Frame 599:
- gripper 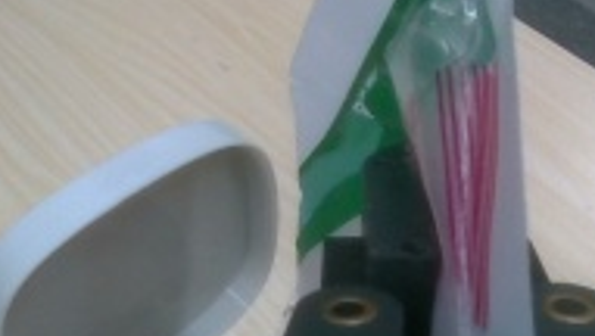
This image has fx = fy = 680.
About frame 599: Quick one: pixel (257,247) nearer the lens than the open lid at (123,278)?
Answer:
no
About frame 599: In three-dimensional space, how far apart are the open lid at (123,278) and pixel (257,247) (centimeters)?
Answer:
4.5
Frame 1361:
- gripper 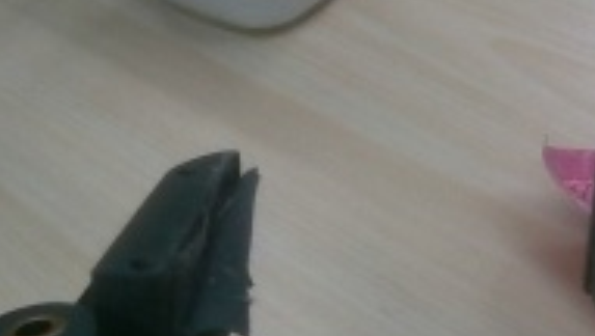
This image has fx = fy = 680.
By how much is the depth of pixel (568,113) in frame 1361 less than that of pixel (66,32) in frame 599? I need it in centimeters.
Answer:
22.9
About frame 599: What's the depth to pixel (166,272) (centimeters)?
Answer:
17.3
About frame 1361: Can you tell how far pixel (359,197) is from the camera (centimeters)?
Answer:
20.0
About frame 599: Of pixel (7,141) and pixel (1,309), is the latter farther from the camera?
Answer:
no
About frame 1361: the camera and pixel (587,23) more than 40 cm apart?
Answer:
no
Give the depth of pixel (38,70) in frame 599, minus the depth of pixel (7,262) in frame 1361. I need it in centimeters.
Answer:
21.8
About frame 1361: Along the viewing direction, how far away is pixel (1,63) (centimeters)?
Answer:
26.0
